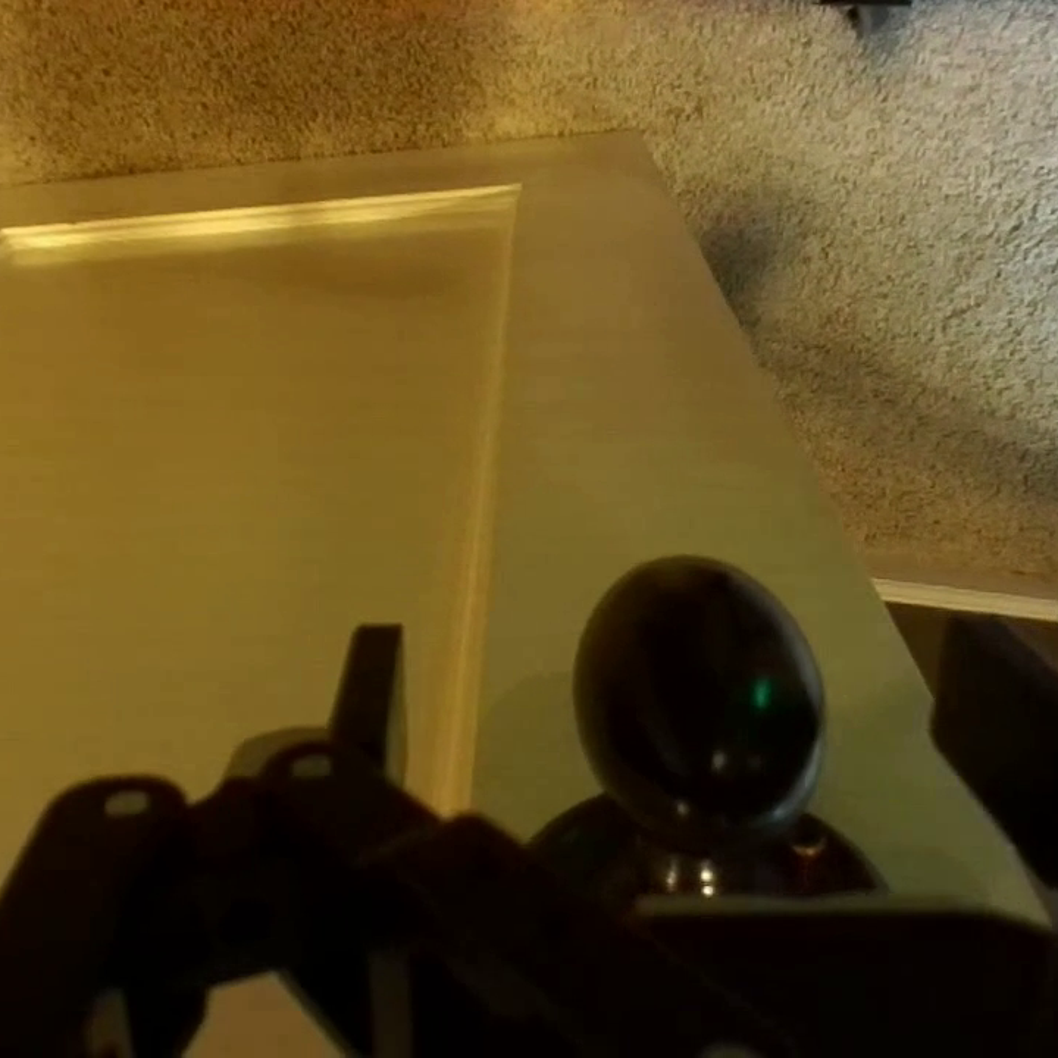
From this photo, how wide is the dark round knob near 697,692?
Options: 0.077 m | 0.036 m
0.036 m
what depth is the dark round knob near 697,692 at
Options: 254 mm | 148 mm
148 mm
